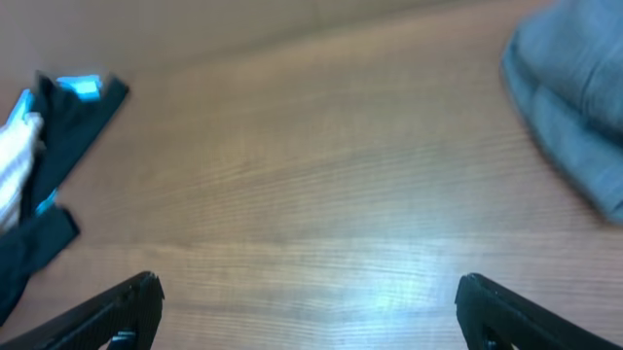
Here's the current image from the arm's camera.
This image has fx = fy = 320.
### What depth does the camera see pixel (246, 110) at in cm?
52.8 centimeters

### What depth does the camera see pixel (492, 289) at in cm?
7.8 centimeters

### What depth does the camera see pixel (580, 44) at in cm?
31.2 centimeters

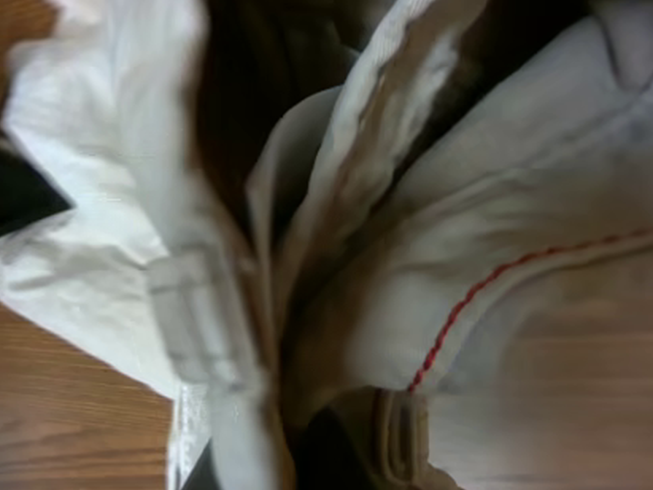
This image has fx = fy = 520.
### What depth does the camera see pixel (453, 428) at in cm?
30.1 centimeters

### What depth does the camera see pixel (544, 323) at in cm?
28.0 centimeters

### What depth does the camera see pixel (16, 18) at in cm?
34.5 centimeters

